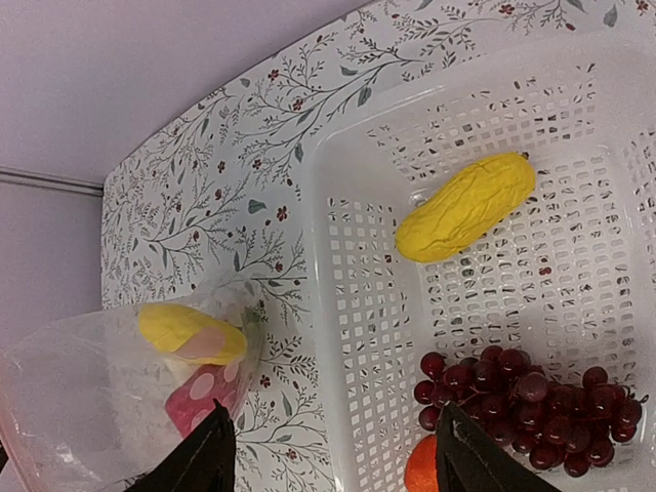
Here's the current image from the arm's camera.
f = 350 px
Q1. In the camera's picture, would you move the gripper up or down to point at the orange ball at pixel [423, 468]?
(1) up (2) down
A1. 2

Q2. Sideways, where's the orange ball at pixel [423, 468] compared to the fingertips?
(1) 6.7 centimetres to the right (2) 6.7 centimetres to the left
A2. 1

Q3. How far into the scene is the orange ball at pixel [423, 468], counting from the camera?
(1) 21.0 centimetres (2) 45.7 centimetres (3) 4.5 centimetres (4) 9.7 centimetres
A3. 1

